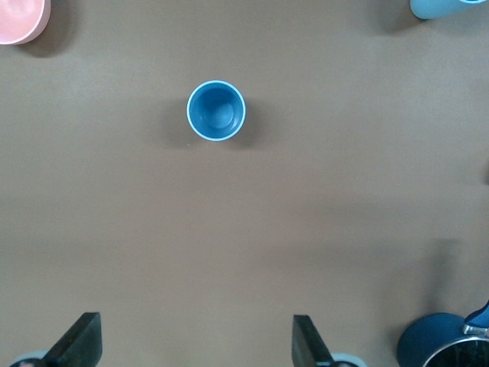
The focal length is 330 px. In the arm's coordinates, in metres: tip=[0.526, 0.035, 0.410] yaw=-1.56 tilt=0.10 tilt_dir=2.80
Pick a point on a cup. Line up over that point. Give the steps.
Cup: at (216, 105)
Where the gripper would land: (220, 188)
Error right in the picture: about -0.004 m
Error up in the picture: about 0.139 m
Picture right, in the arm's axes = (cos(yaw), sin(yaw)) = (cos(-1.56), sin(-1.56)) = (0.011, -1.000)
Picture up, in the arm's axes = (-sin(yaw), cos(yaw)) = (1.000, 0.011)
Move = error right * picture right + error up * picture up = -0.004 * (0.011, -1.000) + 0.139 * (1.000, 0.011) = (0.139, 0.006) m
New position = tip + move = (0.526, 0.035) + (0.139, 0.006) = (0.665, 0.041) m
Length of the move = sqrt(0.139^2 + 0.006^2) = 0.139 m
Already lined up (within 0.02 m)? 0.139 >= 0.02, so no
